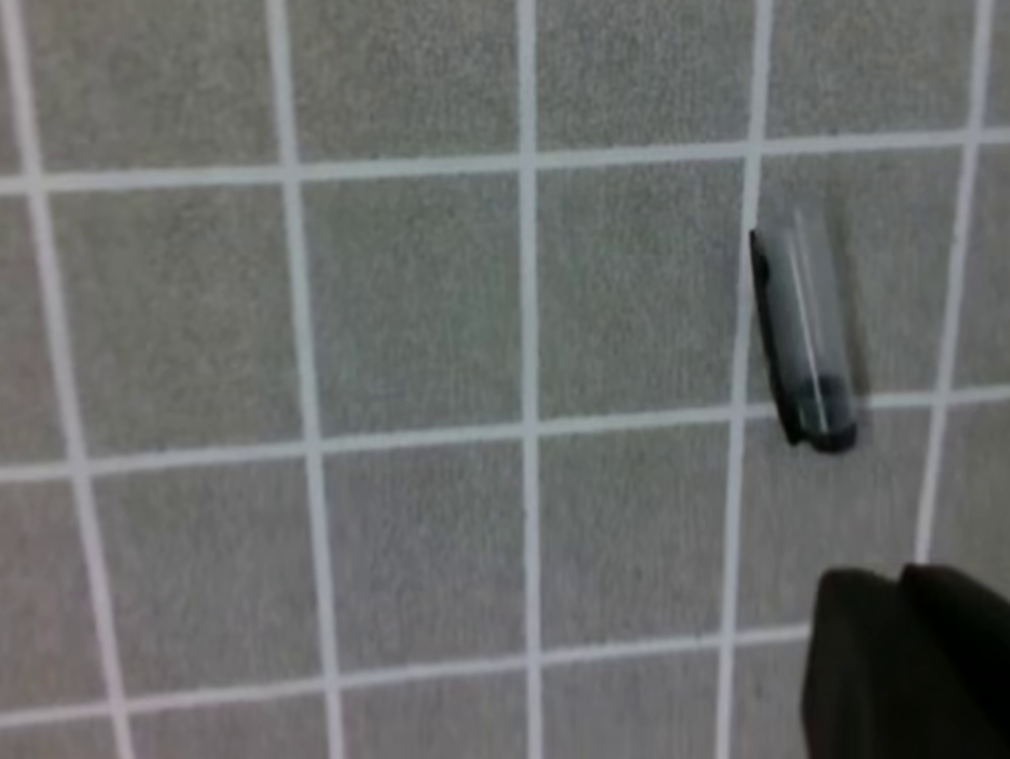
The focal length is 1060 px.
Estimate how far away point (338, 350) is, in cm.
18.0
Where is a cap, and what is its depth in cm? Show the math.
Pixel: (804, 340)
Opposite edges: (792, 210), (822, 450)
Apparent size = √((822 - 792)² + (450 - 210)²) = 242 px
Real size ≈ 4.3 cm
Depth = focal length · real size / apparent size = 1060 · 4.3 / 242 = 18.8 cm
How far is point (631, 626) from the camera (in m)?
0.207
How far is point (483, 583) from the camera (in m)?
0.199
